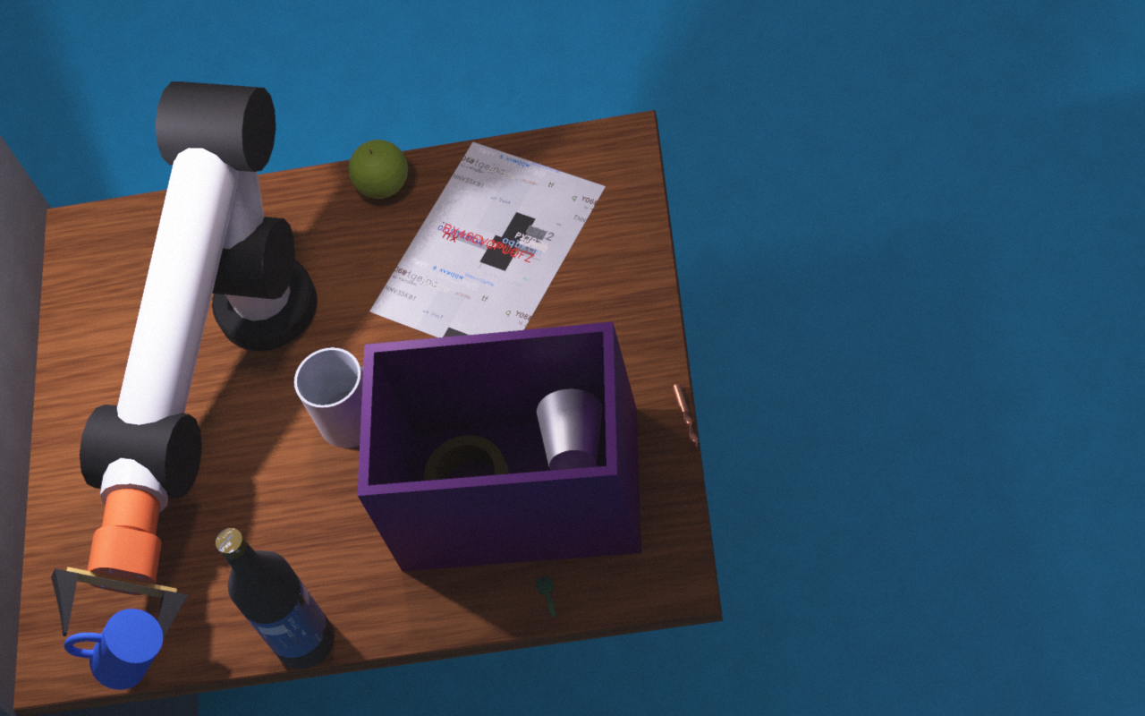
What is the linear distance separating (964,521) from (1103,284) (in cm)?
49.6

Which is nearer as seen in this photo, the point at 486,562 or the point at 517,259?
the point at 486,562

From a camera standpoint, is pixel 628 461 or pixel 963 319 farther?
pixel 963 319

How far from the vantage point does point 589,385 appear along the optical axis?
7.770 ft

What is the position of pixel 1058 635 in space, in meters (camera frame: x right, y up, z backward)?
(0.742, -0.424, -2.935)

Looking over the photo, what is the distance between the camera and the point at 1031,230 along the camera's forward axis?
3.292m

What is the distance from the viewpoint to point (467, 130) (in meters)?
3.587

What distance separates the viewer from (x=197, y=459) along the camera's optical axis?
242.7 cm

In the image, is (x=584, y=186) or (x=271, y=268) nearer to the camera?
(x=271, y=268)

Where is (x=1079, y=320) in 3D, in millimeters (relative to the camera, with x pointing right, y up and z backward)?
(842, 62, -3193)

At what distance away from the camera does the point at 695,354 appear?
3.275 metres

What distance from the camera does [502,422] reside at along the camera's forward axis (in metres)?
2.452

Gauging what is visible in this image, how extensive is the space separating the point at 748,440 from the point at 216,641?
1.105 m

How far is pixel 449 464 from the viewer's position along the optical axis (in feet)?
7.964

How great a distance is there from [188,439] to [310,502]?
177mm

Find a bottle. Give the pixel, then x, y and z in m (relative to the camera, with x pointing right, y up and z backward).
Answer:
[275, 602], at (-0.337, -0.278, -2.183)

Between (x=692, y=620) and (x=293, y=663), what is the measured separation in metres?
0.486

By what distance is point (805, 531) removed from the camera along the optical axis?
121.45 inches
